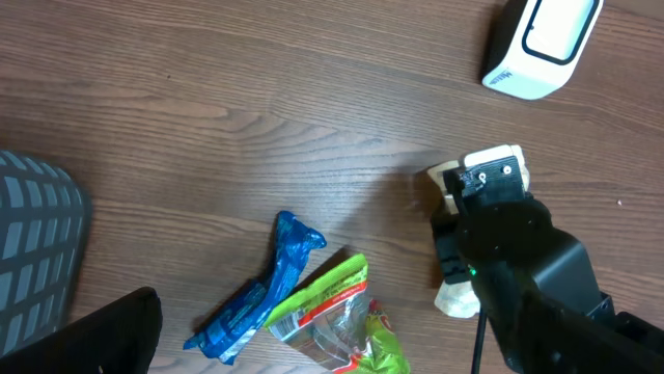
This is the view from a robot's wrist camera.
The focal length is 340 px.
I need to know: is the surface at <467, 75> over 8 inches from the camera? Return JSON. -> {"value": true}
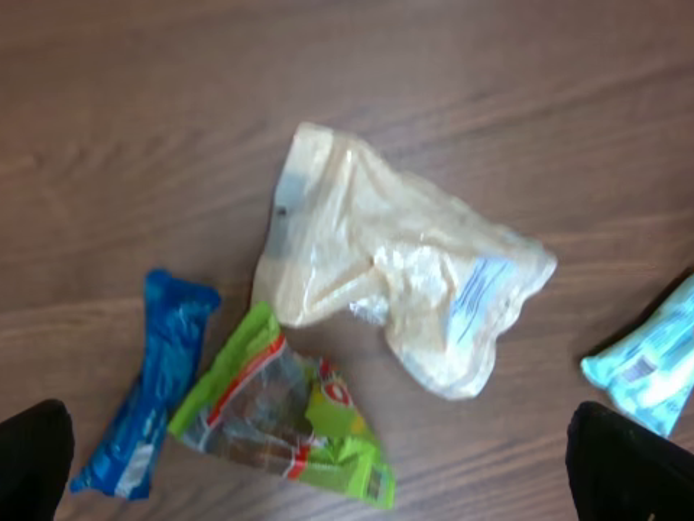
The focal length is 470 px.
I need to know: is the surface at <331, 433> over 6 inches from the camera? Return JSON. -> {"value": true}
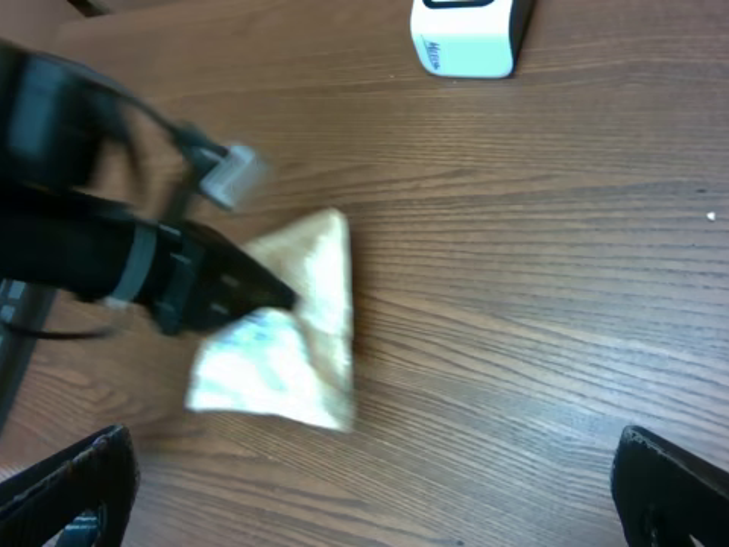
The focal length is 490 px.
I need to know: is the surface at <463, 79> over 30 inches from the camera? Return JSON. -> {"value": false}
